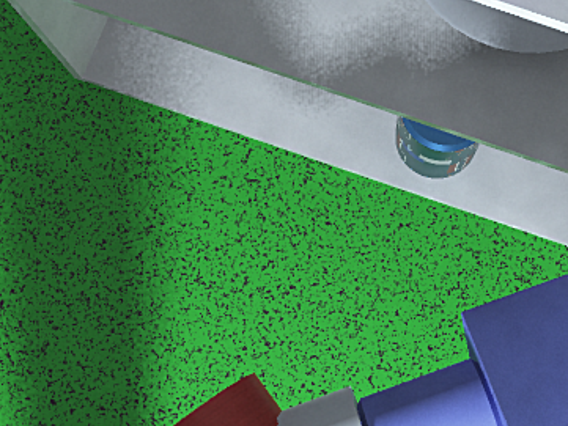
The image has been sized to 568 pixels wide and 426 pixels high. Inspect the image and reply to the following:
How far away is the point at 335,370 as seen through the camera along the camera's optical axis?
0.898 m

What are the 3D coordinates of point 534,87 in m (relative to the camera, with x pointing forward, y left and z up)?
(0.686, -0.169, 0.085)

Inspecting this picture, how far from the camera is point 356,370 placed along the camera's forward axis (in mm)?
897

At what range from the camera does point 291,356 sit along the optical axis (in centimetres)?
90.3

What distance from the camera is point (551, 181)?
0.905m

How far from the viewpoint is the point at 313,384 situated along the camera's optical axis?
2.944 feet

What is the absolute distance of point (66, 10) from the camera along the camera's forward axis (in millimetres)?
864

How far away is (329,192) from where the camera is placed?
3.039 feet

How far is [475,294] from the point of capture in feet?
2.957

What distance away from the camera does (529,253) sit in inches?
35.60

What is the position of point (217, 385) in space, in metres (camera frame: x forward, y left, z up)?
(0.903, 0.055, -0.147)

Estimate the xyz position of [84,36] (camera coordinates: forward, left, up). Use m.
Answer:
(0.920, 0.171, 0.153)
